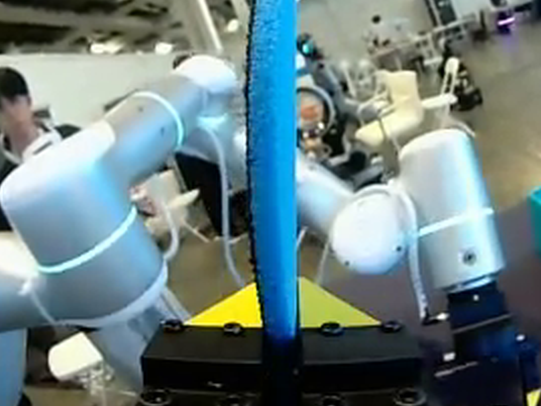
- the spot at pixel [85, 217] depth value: 0.37 m
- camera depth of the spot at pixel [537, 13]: 6.10 m
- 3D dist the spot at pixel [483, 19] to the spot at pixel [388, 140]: 5.35 m
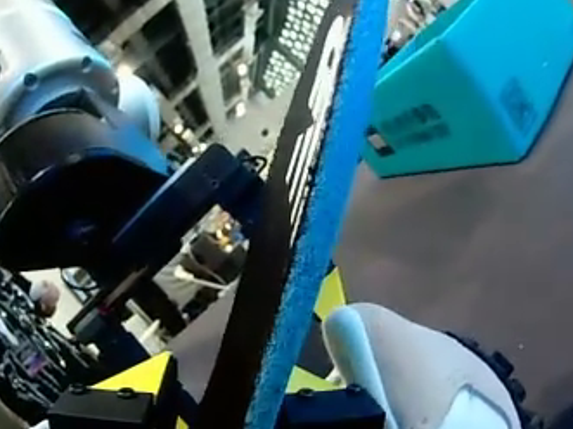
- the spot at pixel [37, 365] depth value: 0.91 m
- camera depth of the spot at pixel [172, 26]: 6.16 m
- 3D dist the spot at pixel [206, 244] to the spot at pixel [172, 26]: 5.45 m
